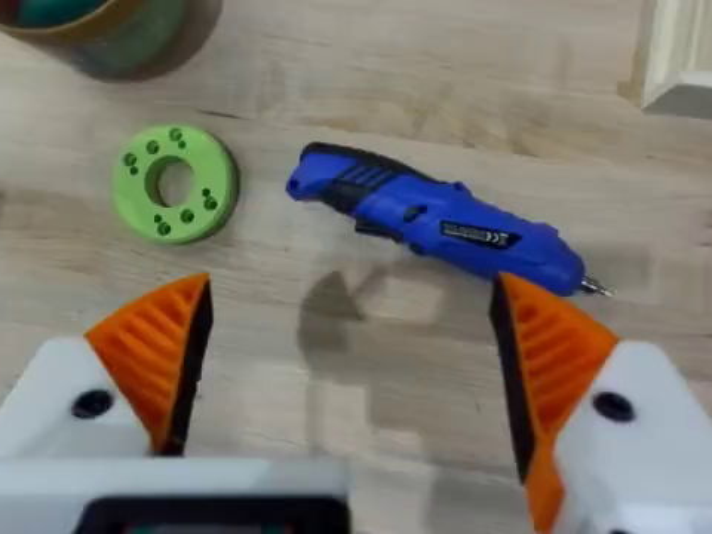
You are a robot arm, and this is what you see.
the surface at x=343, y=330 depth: 394 mm
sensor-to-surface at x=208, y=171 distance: 383 mm
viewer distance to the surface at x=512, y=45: 394 mm
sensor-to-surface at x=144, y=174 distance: 386 mm
